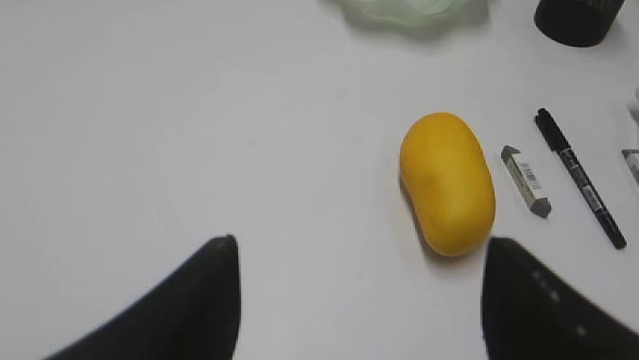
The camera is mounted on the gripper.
The along-axis distance from the fingertips to the mango works out to 239 millimetres.
Horizontally, the mango is offset from the gripper to the right.
